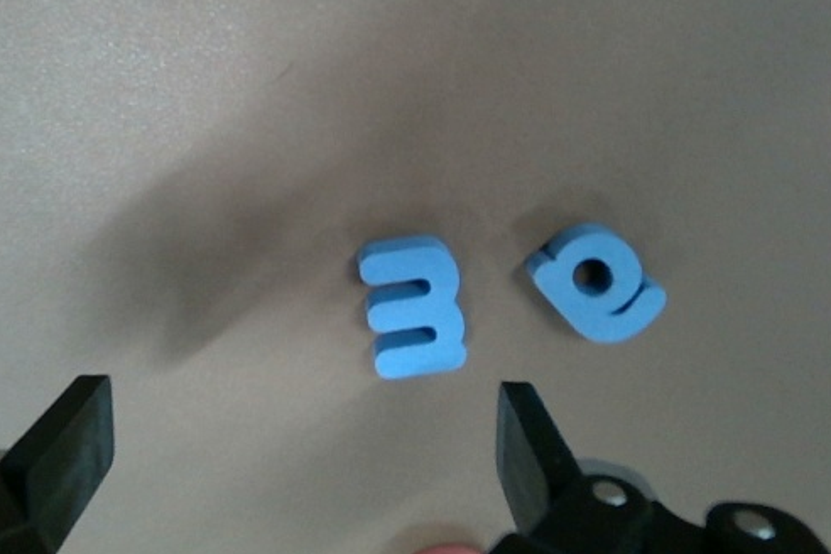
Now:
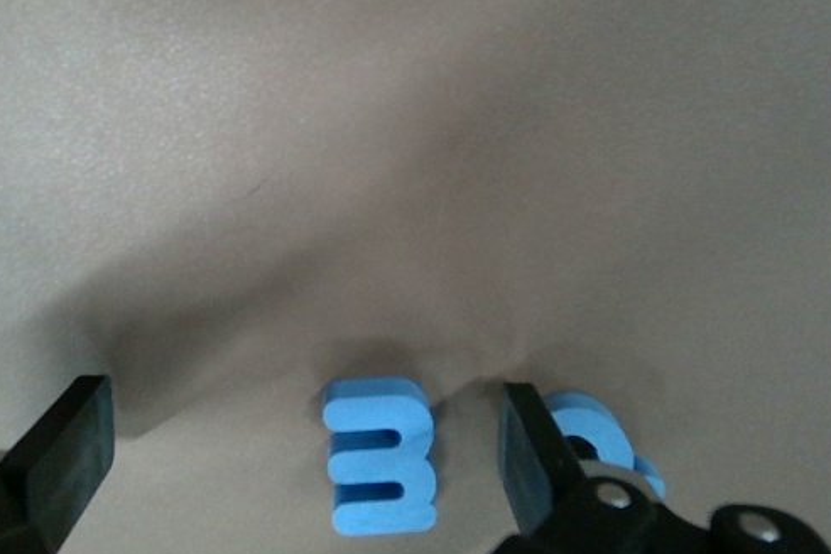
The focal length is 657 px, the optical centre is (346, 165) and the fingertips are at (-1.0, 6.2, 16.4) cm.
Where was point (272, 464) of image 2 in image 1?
[317, 324]
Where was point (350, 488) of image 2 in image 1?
[389, 336]
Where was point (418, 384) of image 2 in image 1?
[442, 237]
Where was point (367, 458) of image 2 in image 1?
[402, 307]
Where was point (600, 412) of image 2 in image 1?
[610, 237]
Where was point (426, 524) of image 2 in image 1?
[458, 362]
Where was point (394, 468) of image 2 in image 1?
[426, 314]
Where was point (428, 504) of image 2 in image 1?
[458, 343]
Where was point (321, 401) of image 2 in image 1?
[358, 260]
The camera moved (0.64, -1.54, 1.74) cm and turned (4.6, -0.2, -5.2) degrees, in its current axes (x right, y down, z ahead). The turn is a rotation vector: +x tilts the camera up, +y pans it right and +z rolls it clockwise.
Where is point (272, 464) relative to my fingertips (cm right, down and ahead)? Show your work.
In image 1: (317, 324)
Lens distortion: small
With the camera's turn undone = (317, 324) rotated by (-4.6, 0.2, 5.2) degrees = (302, 378)
Shift in y = 378 - 464 = -86 px
Pixels from centre = 378 - 165 = 213 px
Depth = (focal length × move down - pixels from centre × move ahead) / shift = (657 × (-1.54) - 213 × 1.74) / (-86) = (-1011.78 - 370.62) / (-86) = -1382.4 / (-86) = 16.1 cm
Right of the camera = (x - centre x) × depth / focal length = (272 - 346) × 16.1 / 657 = -1.8 cm
Down from the camera = (y - centre y) × depth / focal length = (464 - 165) × 16.1 / 657 = 7.3 cm
From the fingertips = (right, down, depth) - fingertips = (-1.8, 7.3, 16.1) - (-1.0, 6.2, 16.4) = (-0.8, 1.1, -0.3) cm
Between the fingers? maybe
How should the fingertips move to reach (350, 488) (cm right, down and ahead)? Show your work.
In image 1: (389, 336)
Lens distortion: small
With the camera's turn undone = (389, 336) rotated by (-4.6, 0.2, 5.2) degrees = (374, 397)
Shift in y = 397 - 488 = -91 px
Pixels from centre = 397 - 165 = 232 px
Depth = (focal length × move down - pixels from centre × move ahead) / shift = (657 × (-1.54) - 232 × 1.74) / (-91) = (-1011.78 - 403.68) / (-91) = -1415.46 / (-91) = 15.6 cm
Right of the camera = (x - centre x) × depth / focal length = (350 - 346) × 15.6 / 657 = 0.1 cm
Down from the camera = (y - centre y) × depth / focal length = (488 - 165) × 15.6 / 657 = 7.7 cm
From the fingertips = (right, down, depth) - fingertips = (0.1, 7.7, 15.6) - (-1.0, 6.2, 16.4) = (1.1, 1.5, -0.8) cm
Between the fingers? maybe
